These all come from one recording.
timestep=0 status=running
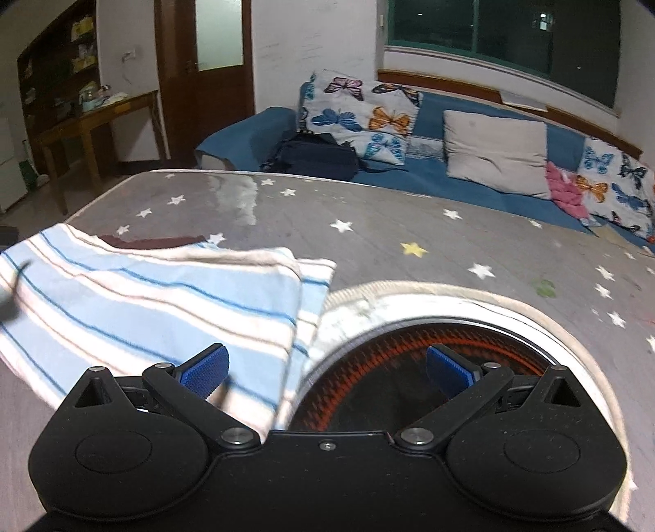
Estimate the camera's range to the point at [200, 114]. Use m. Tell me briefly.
I'd say 2.143 m.

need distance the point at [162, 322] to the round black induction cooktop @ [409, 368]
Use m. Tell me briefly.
I get 0.183 m.

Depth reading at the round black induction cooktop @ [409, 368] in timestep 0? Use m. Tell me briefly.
Maybe 0.202 m.

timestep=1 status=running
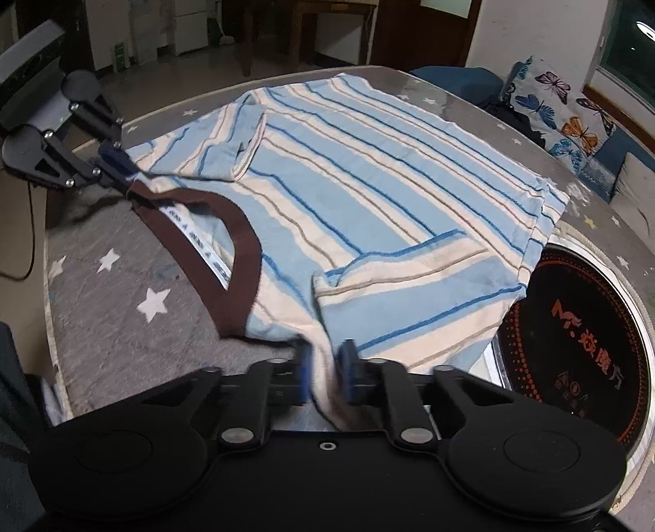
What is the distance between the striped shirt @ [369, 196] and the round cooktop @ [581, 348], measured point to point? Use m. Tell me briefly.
Somewhere around 0.244 m.

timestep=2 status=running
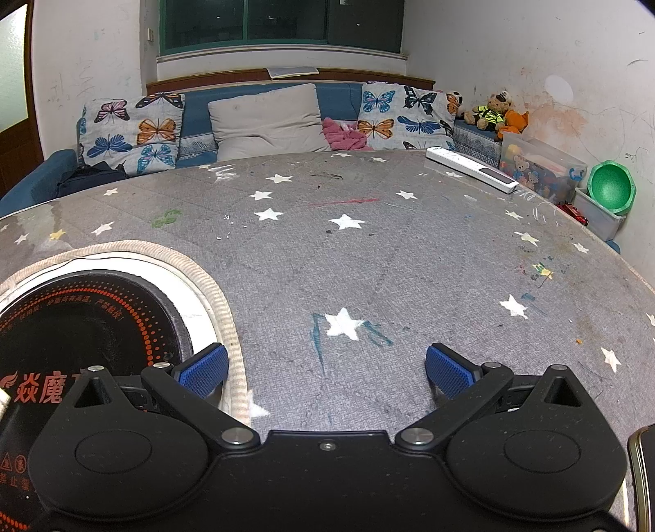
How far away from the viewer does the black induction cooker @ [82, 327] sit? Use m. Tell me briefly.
The black induction cooker @ [82, 327] sits about 0.158 m away.

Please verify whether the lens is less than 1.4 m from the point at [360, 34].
no

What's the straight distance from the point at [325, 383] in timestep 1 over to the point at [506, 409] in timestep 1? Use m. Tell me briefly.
Close to 0.100 m.

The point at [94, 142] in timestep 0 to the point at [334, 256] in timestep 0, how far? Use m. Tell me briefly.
About 3.294 m.

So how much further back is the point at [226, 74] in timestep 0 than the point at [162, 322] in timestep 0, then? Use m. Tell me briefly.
It's 1.688 m deeper.

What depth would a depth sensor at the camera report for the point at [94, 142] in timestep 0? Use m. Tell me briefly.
The depth is 2.206 m.

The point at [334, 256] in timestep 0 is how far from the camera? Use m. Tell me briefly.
Depth: 0.293 m.

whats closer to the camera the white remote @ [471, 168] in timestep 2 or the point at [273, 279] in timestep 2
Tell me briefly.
The point at [273, 279] in timestep 2 is in front.

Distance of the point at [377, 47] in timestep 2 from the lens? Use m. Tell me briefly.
The depth is 2.172 m.

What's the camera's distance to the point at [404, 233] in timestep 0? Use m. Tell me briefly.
Maybe 0.328 m.

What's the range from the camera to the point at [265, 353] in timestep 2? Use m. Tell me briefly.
Approximately 0.155 m.

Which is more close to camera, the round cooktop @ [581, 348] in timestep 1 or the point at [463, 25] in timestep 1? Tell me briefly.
Should be the round cooktop @ [581, 348] in timestep 1.

